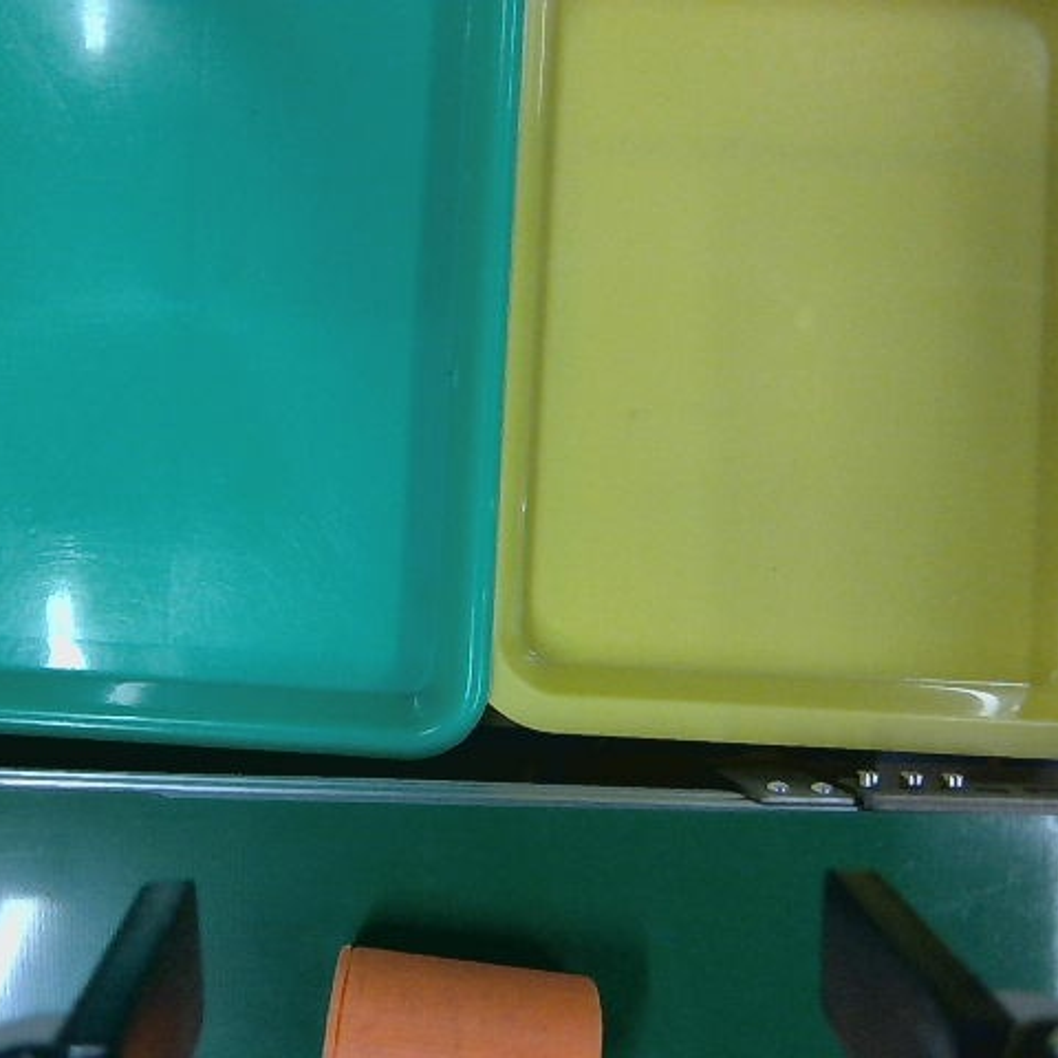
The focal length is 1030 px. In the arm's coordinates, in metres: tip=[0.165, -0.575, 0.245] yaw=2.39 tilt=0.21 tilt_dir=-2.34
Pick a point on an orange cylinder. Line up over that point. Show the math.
Orange cylinder: pixel (402, 1003)
Where the gripper would land: (463, 746)
Gap right in the image ≈ -0.022 m
Gap up in the image ≈ -0.069 m
Image right, in the arm's axes = (cos(yaw), sin(yaw)) = (cos(2.39), sin(2.39)) = (-0.731, 0.683)
Image up, in the arm's axes = (-sin(yaw), cos(yaw)) = (-0.683, -0.731)
Move = gap right * image right + gap up * image up = -0.022 * (-0.731, 0.683) + (-0.069) * (-0.683, -0.731) = (0.063, 0.035) m
Goal = tip + move = (0.165, -0.575) + (0.063, 0.035) = (0.228, -0.540) m
Length of the move = sqrt(0.063^2 + 0.035^2) = 0.072 m
Lined up before the move (within 0.02 m)? 0.072 >= 0.02, so no
